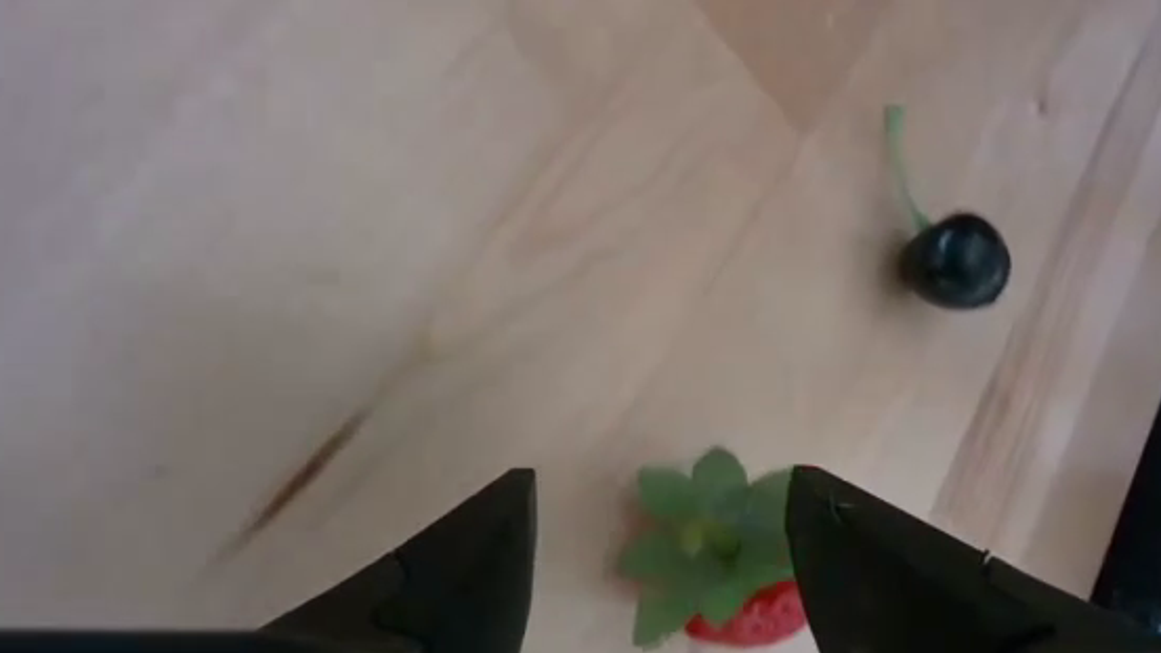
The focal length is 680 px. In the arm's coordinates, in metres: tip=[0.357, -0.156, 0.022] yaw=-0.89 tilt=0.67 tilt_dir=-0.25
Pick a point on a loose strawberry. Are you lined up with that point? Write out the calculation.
Loose strawberry: at (721, 565)
Where the gripper would land if lowered straight down: (571, 484)
Offset right in the image ≈ 0.020 m
Offset up in the image ≈ -0.014 m
Image right, in the arm's axes = (cos(yaw), sin(yaw)) = (cos(-0.89), sin(-0.89)) = (0.629, -0.777)
Image up, in the arm's axes = (-sin(yaw), cos(yaw)) = (0.777, 0.629)
Move = offset right × image right + offset up × image up = 0.020 × (0.629, -0.777) + (-0.014) × (0.777, 0.629) = (0.002, -0.024) m
Target = tip + move = (0.357, -0.156) + (0.002, -0.024) = (0.359, -0.180) m
Length of the move = √(0.002² + (-0.024)²) = 0.024 m
Lined up (within 0.02 m)? 0.024 ≥ 0.02, so no
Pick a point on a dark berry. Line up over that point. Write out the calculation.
Dark berry: at (954, 261)
Where the gripper would land if lowered straight down: (571, 484)
Offset right in the image ≈ 0.092 m
Offset up in the image ≈ 0.049 m
Image right, in the arm's axes = (cos(yaw), sin(yaw)) = (cos(-0.89), sin(-0.89)) = (0.629, -0.777)
Image up, in the arm's axes = (-sin(yaw), cos(yaw)) = (0.777, 0.629)
Move = offset right × image right + offset up × image up = 0.092 × (0.629, -0.777) + 0.049 × (0.777, 0.629) = (0.096, -0.041) m
Target = tip + move = (0.357, -0.156) + (0.096, -0.041) = (0.453, -0.197) m
Length of the move = √(0.096² + (-0.041)²) = 0.104 m
Lined up already (within 0.02 m)? 0.104 ≥ 0.02, so no
